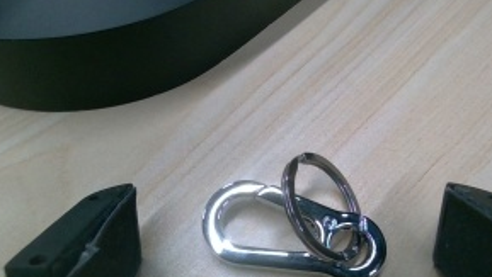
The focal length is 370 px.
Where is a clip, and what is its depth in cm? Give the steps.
Position in the image: (353, 264)
Opposite edges: (211, 198), (375, 225)
Size in pixels = √((375 − 211)² + (225 − 198)²) = 166 px
Physical size ≈ 4.7 cm
Distance = focal length × physical size ÷ size in pixels = 370 × 4.7 ÷ 166 = 10.5 cm
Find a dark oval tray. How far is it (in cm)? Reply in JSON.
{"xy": [48, 43], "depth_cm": 10.0}
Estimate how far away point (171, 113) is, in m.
0.12
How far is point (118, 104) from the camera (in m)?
0.13
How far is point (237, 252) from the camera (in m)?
0.10
